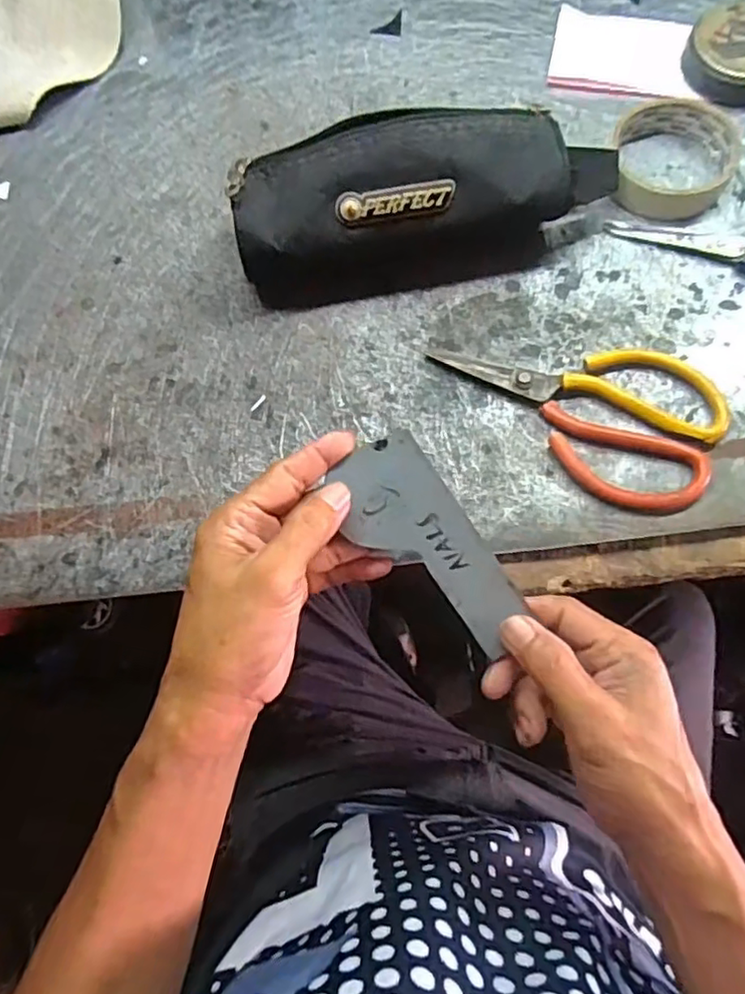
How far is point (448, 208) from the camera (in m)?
0.373
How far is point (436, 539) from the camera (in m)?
0.322
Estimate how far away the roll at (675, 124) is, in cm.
43.8
